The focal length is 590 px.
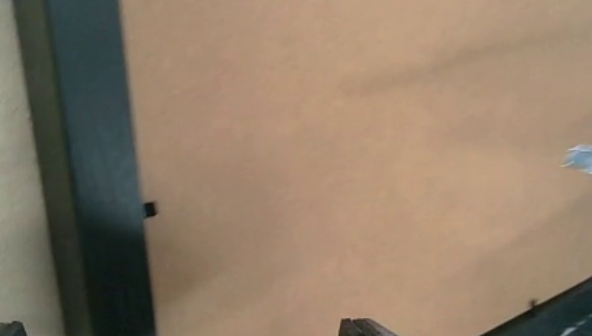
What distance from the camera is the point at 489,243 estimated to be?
0.885 feet

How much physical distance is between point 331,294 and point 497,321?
0.114 m

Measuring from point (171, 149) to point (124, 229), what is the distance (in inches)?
1.01

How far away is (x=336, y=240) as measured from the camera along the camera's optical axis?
0.206 metres

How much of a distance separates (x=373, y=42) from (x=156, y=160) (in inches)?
3.52

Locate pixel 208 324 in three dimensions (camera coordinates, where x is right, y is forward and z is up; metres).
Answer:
(-0.027, 0.173, -0.047)

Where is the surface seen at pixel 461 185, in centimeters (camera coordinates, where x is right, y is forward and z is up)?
(6.6, 25.0, -0.8)

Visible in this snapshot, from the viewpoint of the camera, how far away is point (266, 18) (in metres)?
0.176

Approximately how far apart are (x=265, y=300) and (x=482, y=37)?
0.445 ft

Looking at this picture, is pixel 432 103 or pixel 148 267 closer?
pixel 148 267

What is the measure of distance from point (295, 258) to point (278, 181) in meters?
0.027

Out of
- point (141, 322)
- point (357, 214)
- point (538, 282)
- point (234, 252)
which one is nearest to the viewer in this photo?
point (141, 322)

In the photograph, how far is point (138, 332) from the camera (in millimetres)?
152

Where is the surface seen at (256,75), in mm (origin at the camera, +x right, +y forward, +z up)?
(-12, 176, 27)

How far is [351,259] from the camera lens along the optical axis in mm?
212

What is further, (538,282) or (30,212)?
(538,282)

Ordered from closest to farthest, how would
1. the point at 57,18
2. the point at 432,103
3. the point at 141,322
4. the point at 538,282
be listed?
the point at 57,18 < the point at 141,322 < the point at 432,103 < the point at 538,282

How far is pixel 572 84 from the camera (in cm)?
29.5

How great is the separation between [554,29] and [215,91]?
0.177 meters

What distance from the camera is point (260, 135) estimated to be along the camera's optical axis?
179mm

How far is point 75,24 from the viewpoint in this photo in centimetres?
13.5

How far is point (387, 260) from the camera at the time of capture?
8.89 inches

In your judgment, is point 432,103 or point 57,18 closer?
point 57,18
